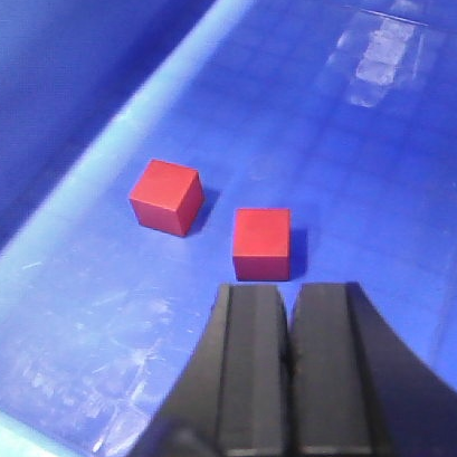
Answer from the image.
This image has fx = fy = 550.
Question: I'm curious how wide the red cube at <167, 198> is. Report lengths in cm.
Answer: Approximately 4.8 cm.

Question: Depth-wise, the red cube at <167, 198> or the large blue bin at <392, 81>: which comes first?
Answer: Pretty sure it's the red cube.

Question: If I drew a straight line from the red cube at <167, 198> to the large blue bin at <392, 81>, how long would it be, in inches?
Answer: Roughly 9.4 in in a straight line.

